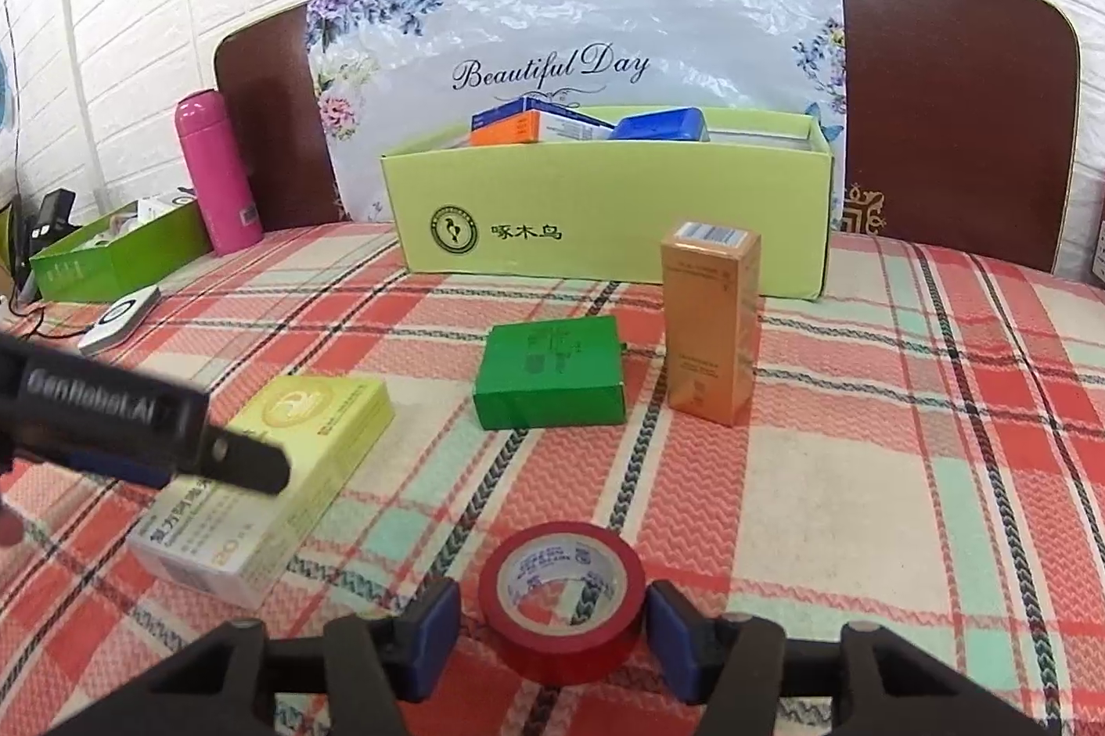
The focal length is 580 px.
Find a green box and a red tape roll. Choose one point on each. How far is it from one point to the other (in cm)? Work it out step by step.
Green box: at (555, 371), depth: about 23.5 cm
Red tape roll: at (546, 646), depth: about 12.2 cm
Difference in the image plane: about 7.5 cm
Depth difference = 23.5 - 12.2 = 11.3 cm
Straight-line distance = sqrt(difference in the image plane^2 + depth difference^2) = sqrt(7.5^2 + 11.3^2) = 13.6 cm
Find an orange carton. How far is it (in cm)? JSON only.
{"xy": [707, 261], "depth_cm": 18.3}
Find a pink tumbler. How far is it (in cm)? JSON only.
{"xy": [203, 123], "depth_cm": 45.9}
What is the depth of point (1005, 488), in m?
0.18
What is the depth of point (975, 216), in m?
0.34
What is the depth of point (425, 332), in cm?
31.6
